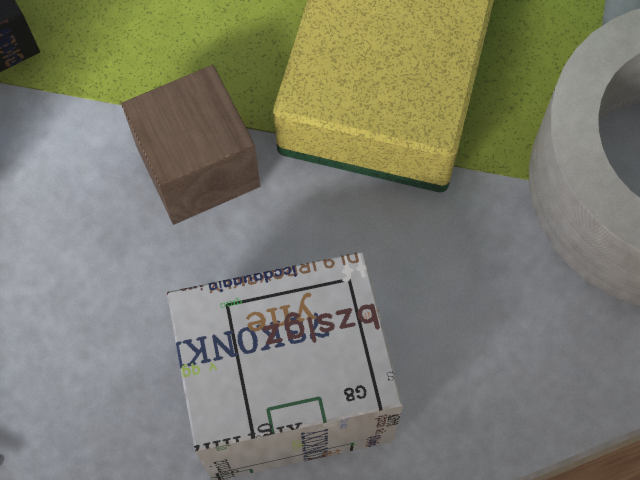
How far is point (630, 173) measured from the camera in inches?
17.84

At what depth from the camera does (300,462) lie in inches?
16.13

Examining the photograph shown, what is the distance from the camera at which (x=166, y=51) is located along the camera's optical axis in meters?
0.475

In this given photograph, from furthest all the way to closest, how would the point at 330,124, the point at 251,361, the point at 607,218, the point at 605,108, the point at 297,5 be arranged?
the point at 297,5, the point at 605,108, the point at 330,124, the point at 607,218, the point at 251,361

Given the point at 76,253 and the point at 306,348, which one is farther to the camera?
the point at 76,253

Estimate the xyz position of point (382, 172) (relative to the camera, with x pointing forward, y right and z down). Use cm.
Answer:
(44.6, 2.6, -2.8)

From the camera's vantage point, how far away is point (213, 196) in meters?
0.438

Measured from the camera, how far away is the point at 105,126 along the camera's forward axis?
1.518ft

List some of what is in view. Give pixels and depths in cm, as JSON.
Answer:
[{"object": "cube", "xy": [193, 143], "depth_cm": 41.4}]

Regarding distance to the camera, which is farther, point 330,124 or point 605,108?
point 605,108

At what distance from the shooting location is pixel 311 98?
424 mm

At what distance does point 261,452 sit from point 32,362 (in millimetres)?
107

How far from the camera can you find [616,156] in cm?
45.6

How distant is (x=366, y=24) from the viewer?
43.7 cm

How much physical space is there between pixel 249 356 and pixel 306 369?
19 mm

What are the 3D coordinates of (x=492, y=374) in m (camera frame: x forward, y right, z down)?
(0.422, 0.067, 0.052)

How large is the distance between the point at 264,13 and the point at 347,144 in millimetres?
89

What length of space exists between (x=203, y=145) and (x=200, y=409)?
108mm
